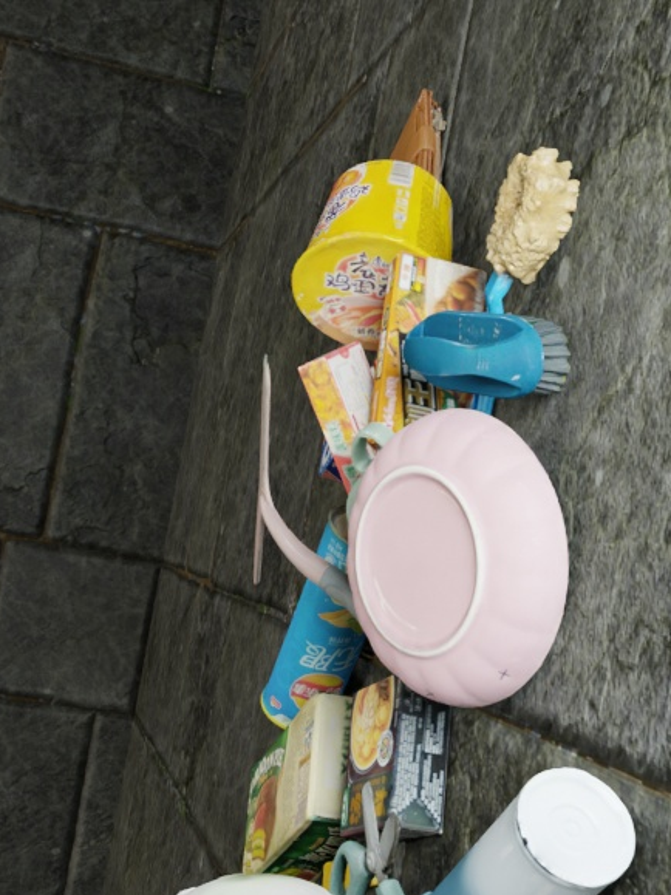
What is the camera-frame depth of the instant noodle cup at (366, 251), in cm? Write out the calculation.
Opposite edges: (420, 166), (332, 339)
Physical span parallel to the image plane ≈ 16.6 cm
Span in the image = √((420 - 332)² + (339 - 166)²) = 194 px
Focal length ≈ 1420 px
Distance = focal length · physical span / span in the image = 1420 · 16.6 / 194 = 121.5 cm
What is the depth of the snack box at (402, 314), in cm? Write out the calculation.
Opposite edges: (443, 259), (399, 430)
Physical span parallel to the image plane ≈ 13.6 cm
Span in the image = √((443 - 399)² + (430 - 259)²) = 177 px
Distance = focal length · physical span / span in the image = 1420 · 13.6 / 177 = 109.1 cm
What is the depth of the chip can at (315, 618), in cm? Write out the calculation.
Opposite edges: (345, 540), (275, 726)
Physical span parallel to the image plane ≈ 17.6 cm
Span in the image = √((345 - 275)² + (726 - 540)²) = 199 px
Distance = focal length · physical span / span in the image = 1420 · 17.6 / 199 = 125.6 cm
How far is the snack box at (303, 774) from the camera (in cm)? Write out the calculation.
Opposite edges: (315, 695), (294, 876)
Physical span parallel to the image plane ≈ 16.1 cm
Span in the image = √((315 - 294)² + (876 - 695)²) = 182 px
Distance = focal length · physical span / span in the image = 1420 · 16.1 / 182 = 125.6 cm
